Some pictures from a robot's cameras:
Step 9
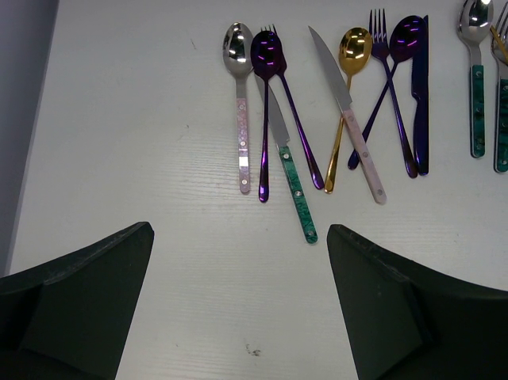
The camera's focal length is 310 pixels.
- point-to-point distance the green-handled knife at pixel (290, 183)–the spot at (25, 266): 32 cm
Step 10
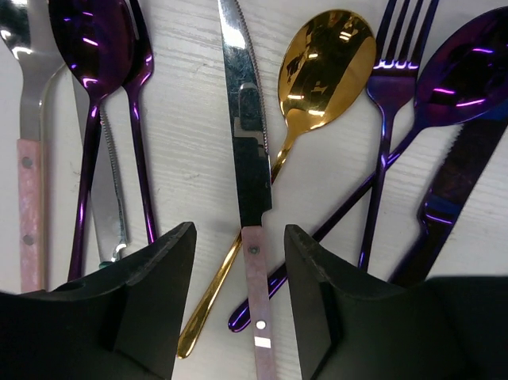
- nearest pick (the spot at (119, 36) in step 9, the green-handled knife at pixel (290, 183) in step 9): the green-handled knife at pixel (290, 183) in step 9
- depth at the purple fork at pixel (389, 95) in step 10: 15 cm
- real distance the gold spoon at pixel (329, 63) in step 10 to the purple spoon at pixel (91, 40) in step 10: 10 cm
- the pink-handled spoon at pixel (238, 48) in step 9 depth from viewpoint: 37 cm
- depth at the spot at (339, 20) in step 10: 13 cm
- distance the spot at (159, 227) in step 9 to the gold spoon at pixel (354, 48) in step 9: 31 cm
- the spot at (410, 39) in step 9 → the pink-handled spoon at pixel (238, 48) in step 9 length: 21 cm
